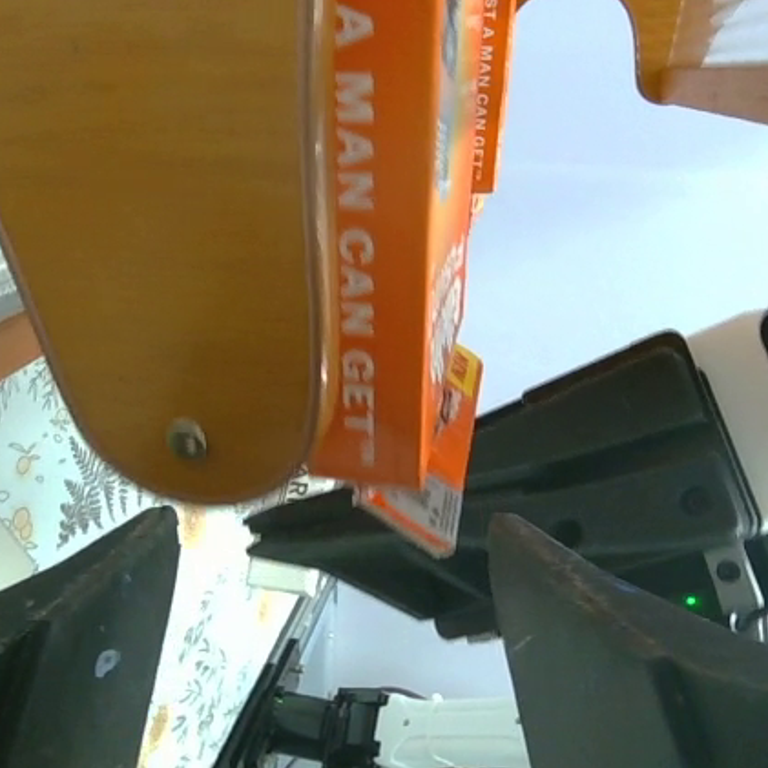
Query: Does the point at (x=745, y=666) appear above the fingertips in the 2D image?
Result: No.
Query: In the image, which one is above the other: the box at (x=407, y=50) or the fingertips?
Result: In the image, the box at (x=407, y=50) is above the fingertips.
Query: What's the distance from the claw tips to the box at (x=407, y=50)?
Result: The straight-line distance between the gripper tips and the box at (x=407, y=50) is 0.094 m.
